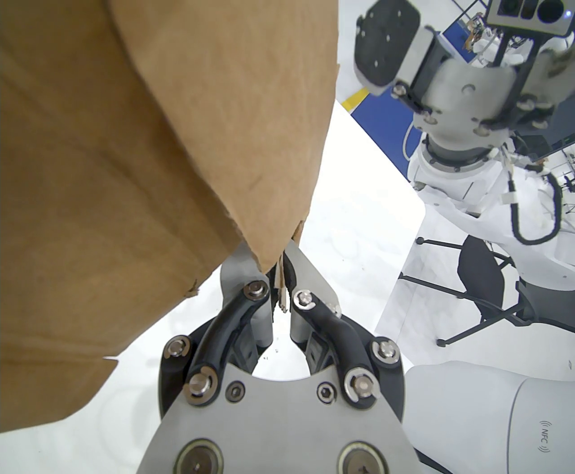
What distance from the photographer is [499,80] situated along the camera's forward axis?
12.6 centimetres

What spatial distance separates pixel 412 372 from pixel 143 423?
48.6cm

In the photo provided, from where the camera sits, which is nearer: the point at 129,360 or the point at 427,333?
the point at 129,360

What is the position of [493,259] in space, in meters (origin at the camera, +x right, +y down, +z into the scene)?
(1.390, 0.107, 1.314)

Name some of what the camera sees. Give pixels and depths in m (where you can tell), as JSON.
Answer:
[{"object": "folding chair", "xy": [490, 287], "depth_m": 1.183}, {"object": "carton", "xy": [157, 134]}]

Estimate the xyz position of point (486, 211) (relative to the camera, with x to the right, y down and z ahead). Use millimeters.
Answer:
(252, -38, 247)

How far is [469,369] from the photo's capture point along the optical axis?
1.163ft

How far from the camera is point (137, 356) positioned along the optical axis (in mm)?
266

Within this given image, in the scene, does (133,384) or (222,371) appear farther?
(133,384)

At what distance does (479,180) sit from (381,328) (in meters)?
1.294

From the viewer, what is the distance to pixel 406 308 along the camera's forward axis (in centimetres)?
143.5

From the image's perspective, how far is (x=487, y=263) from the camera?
1.253 meters

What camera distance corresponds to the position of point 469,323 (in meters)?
1.708

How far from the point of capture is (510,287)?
185.7 cm

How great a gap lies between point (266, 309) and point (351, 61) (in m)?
3.005

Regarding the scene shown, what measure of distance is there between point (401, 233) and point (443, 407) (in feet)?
1.249

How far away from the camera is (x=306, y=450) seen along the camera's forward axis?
0.046m

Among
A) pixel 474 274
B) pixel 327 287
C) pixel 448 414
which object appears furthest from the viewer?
pixel 474 274
